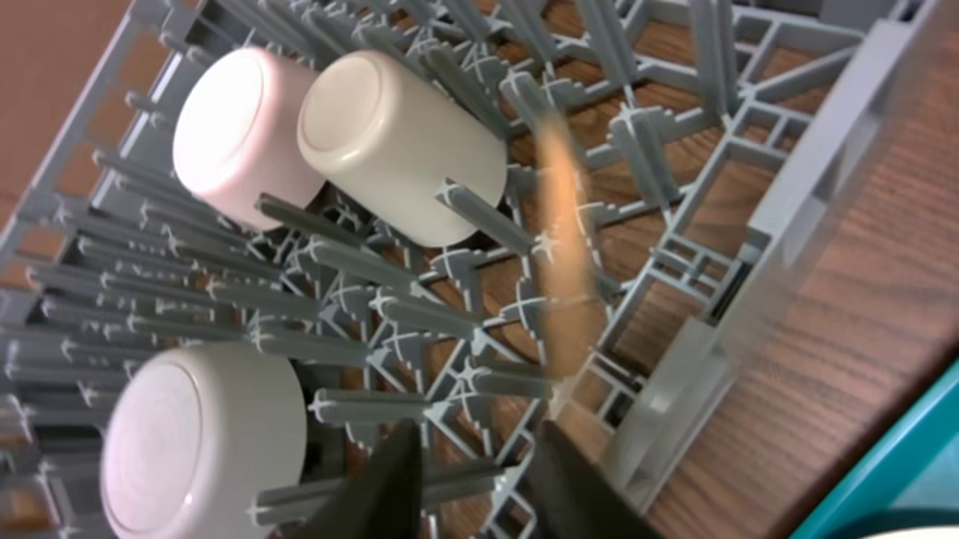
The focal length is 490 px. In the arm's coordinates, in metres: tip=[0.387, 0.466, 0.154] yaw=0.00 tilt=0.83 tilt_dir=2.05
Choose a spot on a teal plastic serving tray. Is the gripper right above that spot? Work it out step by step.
Teal plastic serving tray: pixel (896, 493)
Where the gripper would land: (620, 427)
Offset right in the picture ≈ 0.096 m
Offset up in the picture ≈ -0.021 m
Picture right, in the arm's axes = (cos(yaw), sin(yaw)) = (cos(0.00), sin(0.00)) = (1.000, 0.000)
Picture up, in the arm's axes = (-sin(yaw), cos(yaw)) = (0.000, 1.000)
Move = offset right × picture right + offset up × picture up = 0.096 × (1.000, 0.000) + (-0.021) × (0.000, 1.000) = (0.096, -0.021) m
New position = tip + move = (0.387, 0.466) + (0.096, -0.021) = (0.483, 0.445) m
Distance to move = √(0.096² + (-0.021)²) = 0.098 m
Lined up (within 0.02 m)? 0.098 ≥ 0.02, so no
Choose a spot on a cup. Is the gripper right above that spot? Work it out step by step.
Cup: pixel (387, 136)
Where the gripper would land: (620, 427)
Offset right in the picture ≈ -0.062 m
Offset up in the picture ≈ 0.111 m
Picture right, in the arm's axes = (cos(yaw), sin(yaw)) = (cos(0.00), sin(0.00)) = (1.000, 0.000)
Picture up, in the arm's axes = (-sin(yaw), cos(yaw)) = (0.000, 1.000)
Move = offset right × picture right + offset up × picture up = -0.062 × (1.000, 0.000) + 0.111 × (0.000, 1.000) = (-0.062, 0.111) m
New position = tip + move = (0.387, 0.466) + (-0.062, 0.111) = (0.325, 0.577) m
Distance to move = √((-0.062)² + 0.111²) = 0.127 m
Lined up (within 0.02 m)? 0.127 ≥ 0.02, so no
